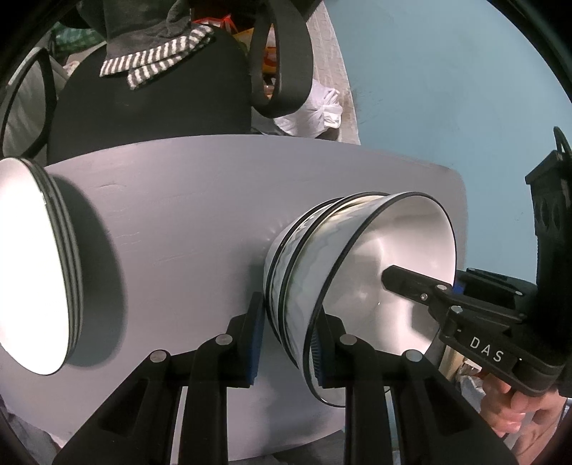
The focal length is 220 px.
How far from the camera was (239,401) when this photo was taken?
173 mm

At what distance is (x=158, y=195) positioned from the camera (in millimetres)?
137

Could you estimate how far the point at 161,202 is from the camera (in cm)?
13.8

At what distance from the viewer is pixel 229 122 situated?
1.129 ft

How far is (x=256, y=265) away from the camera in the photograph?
0.546ft

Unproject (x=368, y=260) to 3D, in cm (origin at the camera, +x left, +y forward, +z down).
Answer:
(-5.8, 13.9, 1.3)

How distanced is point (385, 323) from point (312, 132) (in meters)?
0.530

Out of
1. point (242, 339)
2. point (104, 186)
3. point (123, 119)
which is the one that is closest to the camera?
point (242, 339)

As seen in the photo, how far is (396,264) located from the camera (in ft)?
0.444

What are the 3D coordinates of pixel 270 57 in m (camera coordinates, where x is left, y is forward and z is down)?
(0.037, 0.474, -0.536)

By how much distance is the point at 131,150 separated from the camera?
0.125 m

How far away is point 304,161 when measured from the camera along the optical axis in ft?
0.562

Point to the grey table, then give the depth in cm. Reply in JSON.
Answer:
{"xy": [172, 222], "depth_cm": 14.2}

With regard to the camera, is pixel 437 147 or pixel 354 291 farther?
pixel 437 147

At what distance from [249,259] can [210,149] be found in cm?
8.8

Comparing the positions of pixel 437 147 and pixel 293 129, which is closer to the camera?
pixel 437 147

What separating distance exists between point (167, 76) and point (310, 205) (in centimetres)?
38.9

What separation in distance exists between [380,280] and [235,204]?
11.8 cm
